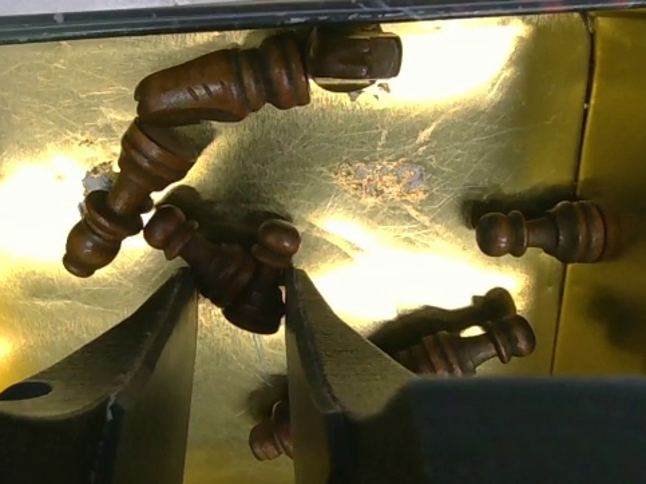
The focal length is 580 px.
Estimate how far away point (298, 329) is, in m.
0.102
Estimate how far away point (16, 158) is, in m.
0.143
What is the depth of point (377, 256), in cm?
15.4
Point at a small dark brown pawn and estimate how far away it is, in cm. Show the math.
Position in the image: (569, 233)
Endpoints: (476, 231), (606, 231)
Size in pixels = 606 - 476 = 130 px
True size: about 2.9 cm
Distance from the camera = focal length * true size / size in pixels = 580 * 2.9 / 130 = 12.9 cm
